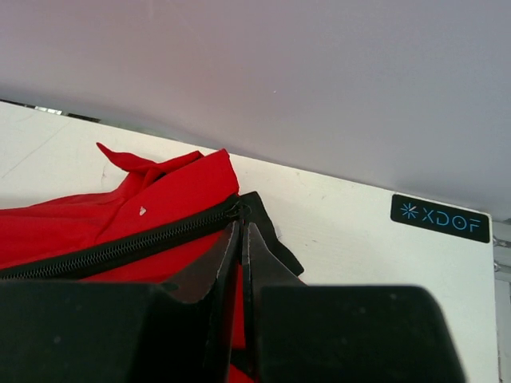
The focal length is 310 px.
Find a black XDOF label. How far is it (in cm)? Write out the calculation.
Pixel: (439, 218)
Opposite edges: (391, 206), (490, 230)
Span in the image = √((490 - 391)² + (230 - 206)²) = 102 px
True span ≈ 11.4 cm
Depth = focal length × true span / span in the image = 310 × 11.4 / 102 = 34.6 cm
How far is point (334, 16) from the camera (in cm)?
19.1
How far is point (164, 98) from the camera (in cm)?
32.0
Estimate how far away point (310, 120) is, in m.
0.295
